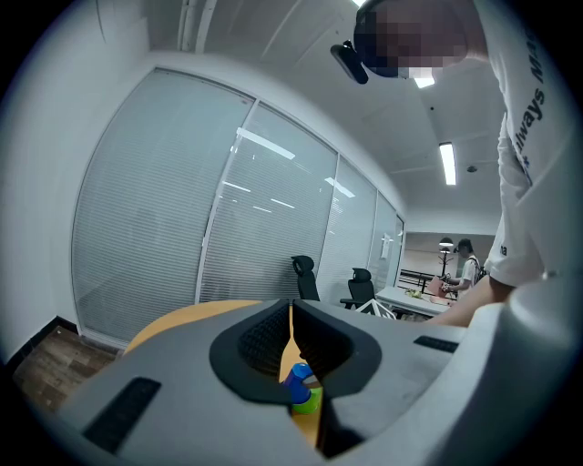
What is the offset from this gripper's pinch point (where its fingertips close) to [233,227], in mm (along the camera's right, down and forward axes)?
(-428, -97, 857)

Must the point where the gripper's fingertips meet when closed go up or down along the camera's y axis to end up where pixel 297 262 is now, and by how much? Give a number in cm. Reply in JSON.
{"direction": "down", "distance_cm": 16.7}

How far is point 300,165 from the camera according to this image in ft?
4.062

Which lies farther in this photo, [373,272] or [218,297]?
[373,272]

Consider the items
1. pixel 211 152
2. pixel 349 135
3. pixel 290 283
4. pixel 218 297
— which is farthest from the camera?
pixel 349 135

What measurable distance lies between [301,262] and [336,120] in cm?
193.3

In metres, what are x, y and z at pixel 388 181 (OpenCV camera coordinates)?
(2.069, -1.115, 2.461)

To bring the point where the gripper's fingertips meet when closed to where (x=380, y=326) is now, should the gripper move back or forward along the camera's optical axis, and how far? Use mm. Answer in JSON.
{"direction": "back", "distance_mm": 49}

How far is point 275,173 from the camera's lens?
111.3 centimetres

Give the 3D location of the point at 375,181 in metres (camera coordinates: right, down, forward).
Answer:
(1.488, -0.922, 2.110)

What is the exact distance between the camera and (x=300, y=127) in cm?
121.4

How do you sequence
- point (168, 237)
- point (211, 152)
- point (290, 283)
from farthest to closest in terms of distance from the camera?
point (290, 283) > point (211, 152) > point (168, 237)

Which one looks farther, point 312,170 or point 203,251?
point 312,170

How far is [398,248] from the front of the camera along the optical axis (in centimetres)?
298.2

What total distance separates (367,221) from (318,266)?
116.3 cm

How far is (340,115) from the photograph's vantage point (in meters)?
1.574

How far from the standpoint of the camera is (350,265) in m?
1.754

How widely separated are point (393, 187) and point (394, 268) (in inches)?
77.44

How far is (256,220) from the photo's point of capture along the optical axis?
1.055 metres

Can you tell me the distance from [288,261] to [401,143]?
3103mm

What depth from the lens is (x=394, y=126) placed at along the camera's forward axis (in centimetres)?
172.5

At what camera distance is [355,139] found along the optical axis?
1768 mm

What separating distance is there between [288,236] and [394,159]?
10.742 ft

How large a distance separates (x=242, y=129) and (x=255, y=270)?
1162mm

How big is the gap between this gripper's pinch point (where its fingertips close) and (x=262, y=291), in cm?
112.9

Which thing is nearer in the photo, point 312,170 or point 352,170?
point 312,170

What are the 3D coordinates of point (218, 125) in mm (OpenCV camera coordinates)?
(-561, -842, 823)
